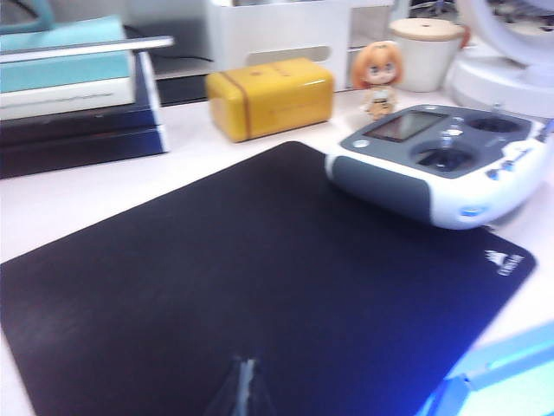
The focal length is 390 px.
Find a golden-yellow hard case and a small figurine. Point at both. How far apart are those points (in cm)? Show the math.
Golden-yellow hard case: pixel (270, 97), depth ≈ 44.1 cm
Small figurine: pixel (381, 73), depth ≈ 42.9 cm
Offset in the image plane ≈ 12.3 cm
Depth offset = 44.1 - 42.9 = 1.2 cm
Total distance = √(offset in the image plane² + depth offset²) = √(12.3² + 1.2²) = 12.4 cm
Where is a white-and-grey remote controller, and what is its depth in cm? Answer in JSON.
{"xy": [441, 165], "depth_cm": 30.3}
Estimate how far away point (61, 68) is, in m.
0.41
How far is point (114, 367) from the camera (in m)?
0.23
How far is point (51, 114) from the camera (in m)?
0.41
